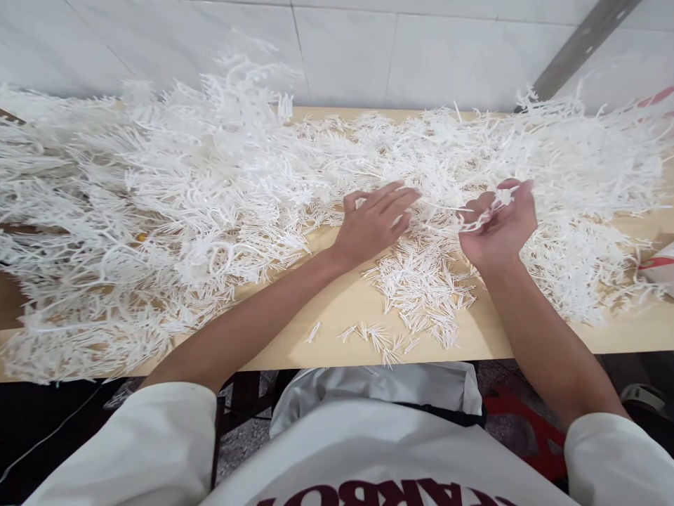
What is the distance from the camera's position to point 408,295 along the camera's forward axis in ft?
0.992

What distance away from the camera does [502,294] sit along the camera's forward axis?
9.94 inches

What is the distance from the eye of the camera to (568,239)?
11.44 inches

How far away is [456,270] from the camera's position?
0.312m

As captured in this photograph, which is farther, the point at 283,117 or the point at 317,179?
the point at 317,179

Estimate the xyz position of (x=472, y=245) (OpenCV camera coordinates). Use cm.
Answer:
(17.6, -1.3, 26.5)

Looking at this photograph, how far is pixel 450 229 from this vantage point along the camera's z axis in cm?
33.0

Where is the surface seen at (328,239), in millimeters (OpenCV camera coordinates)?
(-11, -27, 356)

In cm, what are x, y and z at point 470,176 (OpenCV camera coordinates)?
(22.7, -17.3, 34.8)

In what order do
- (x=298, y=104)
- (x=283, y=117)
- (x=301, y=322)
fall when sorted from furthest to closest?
1. (x=298, y=104)
2. (x=301, y=322)
3. (x=283, y=117)

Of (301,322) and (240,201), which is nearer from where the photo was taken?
(240,201)

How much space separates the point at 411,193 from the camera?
0.845 feet

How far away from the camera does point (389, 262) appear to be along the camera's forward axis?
12.67 inches

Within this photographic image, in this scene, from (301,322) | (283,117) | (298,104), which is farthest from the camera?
(298,104)

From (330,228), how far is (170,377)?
28.1 cm

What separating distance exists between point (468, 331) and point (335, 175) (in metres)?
0.344

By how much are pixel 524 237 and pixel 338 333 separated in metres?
0.272

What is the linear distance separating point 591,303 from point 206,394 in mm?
506

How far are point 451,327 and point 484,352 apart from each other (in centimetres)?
6.0

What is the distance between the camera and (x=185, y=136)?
26.3 centimetres

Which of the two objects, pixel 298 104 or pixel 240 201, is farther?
pixel 298 104

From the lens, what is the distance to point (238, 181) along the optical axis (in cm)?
26.7

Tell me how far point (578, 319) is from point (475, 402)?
0.236 meters
